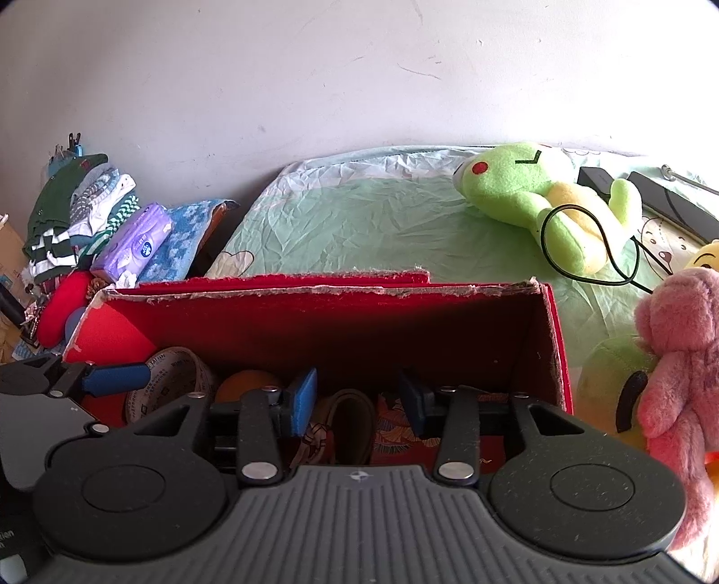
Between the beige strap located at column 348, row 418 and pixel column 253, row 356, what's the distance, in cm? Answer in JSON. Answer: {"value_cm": 8}
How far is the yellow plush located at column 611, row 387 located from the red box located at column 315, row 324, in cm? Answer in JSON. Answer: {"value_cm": 17}
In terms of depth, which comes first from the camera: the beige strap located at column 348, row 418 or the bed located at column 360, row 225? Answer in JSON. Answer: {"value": "beige strap"}
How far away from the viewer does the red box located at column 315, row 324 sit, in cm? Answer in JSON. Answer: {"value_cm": 17}
